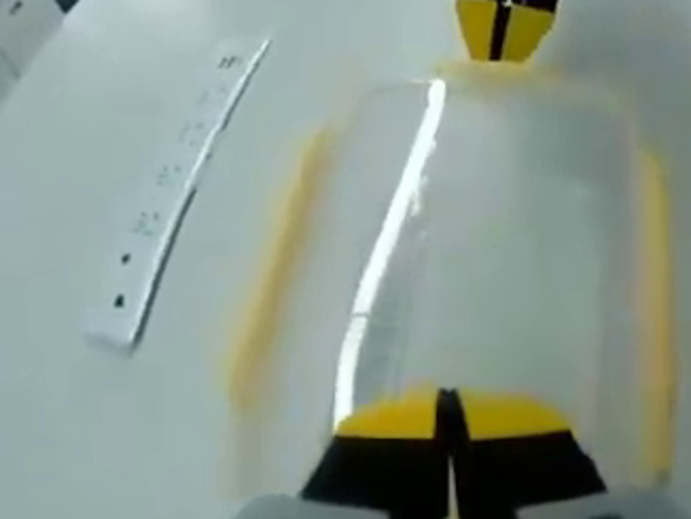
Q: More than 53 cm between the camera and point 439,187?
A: No.
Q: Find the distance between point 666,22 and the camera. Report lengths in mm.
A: Looks like 249 mm.
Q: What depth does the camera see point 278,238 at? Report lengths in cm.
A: It's about 27.6 cm away.
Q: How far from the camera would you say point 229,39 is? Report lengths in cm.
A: 40.1 cm, roughly.
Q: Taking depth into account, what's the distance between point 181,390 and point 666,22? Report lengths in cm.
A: 44.3 cm
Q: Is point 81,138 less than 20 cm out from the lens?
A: No.
